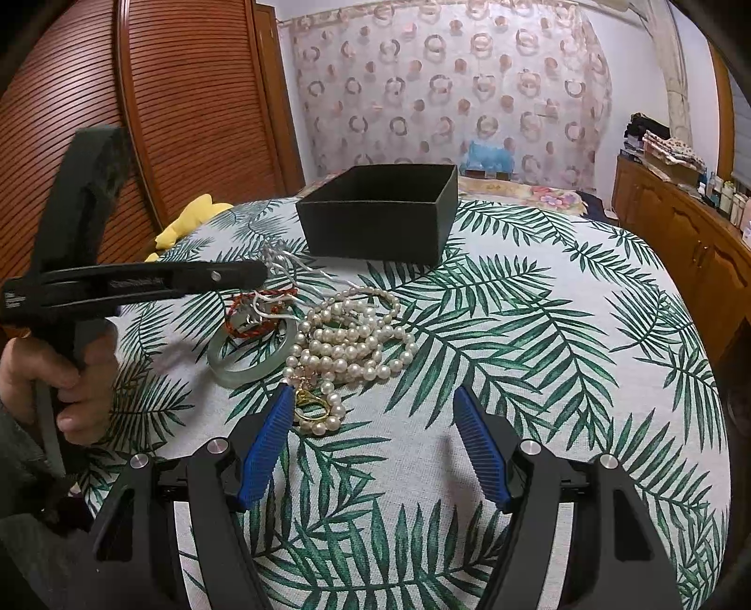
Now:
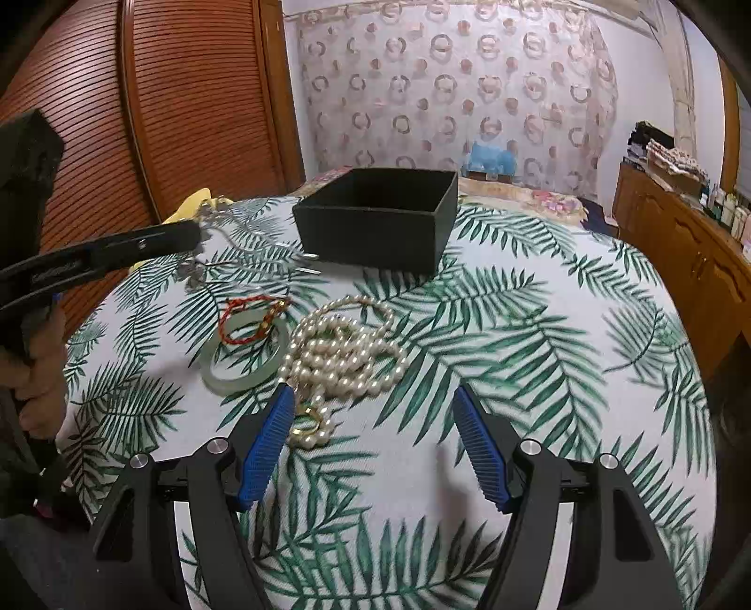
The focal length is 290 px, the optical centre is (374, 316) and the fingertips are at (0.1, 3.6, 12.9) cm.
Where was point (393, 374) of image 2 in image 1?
[402, 359]
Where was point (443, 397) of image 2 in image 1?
[453, 380]
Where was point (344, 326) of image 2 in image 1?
[351, 315]
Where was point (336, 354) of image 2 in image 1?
[344, 342]
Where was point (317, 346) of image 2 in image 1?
[324, 335]
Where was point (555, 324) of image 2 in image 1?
[560, 307]
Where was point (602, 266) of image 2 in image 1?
[604, 252]
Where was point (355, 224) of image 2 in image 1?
[358, 217]
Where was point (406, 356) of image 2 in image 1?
[415, 341]
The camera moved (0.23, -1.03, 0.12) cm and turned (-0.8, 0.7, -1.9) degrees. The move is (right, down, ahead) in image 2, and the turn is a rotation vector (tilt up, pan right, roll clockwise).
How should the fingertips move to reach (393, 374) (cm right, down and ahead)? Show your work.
Same point in image 1: (402, 359)
Lens distortion: small
With the camera's turn undone = (402, 359) rotated by (0.8, -0.7, 1.9) degrees = (397, 356)
Parallax in y = 356 - 374 = -18 px
Pixels from centre = 356 - 316 = 40 px
Depth = (focal length * move down - pixels from centre * move ahead) / parallax = (290 * (-1.03) - 40 * 0.12) / (-18) = (-298.7 - 4.8) / (-18) = -303.5 / (-18) = 16.9 cm
Right of the camera = (x - centre x) * depth / focal length = (393 - 374) * 16.9 / 290 = 1.1 cm
Down from the camera = (y - centre y) * depth / focal length = (374 - 316) * 16.9 / 290 = 3.4 cm
From the fingertips = (right, down, depth) - fingertips = (1.1, 3.4, 16.9) - (0.1, 3.6, 12.9) = (1.0, -0.2, 4.0) cm
Between the fingers? no
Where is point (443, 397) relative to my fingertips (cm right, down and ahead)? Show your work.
Same point in image 1: (453, 380)
Lens distortion: small
With the camera's turn undone = (453, 380) rotated by (0.8, -0.7, 1.9) degrees = (447, 378)
Parallax in y = 378 - 397 = -19 px
Pixels from centre = 378 - 316 = 62 px
Depth = (focal length * move down - pixels from centre * move ahead) / parallax = (290 * (-1.03) - 62 * 0.12) / (-19) = (-298.7 - 7.44) / (-19) = -306.14 / (-19) = 16.1 cm
Right of the camera ~ 4.0 cm
Down from the camera ~ 4.7 cm
From the fingertips = (right, down, depth) - fingertips = (4.0, 4.7, 16.1) - (0.1, 3.6, 12.9) = (3.9, 1.1, 3.2) cm
Between the fingers? no
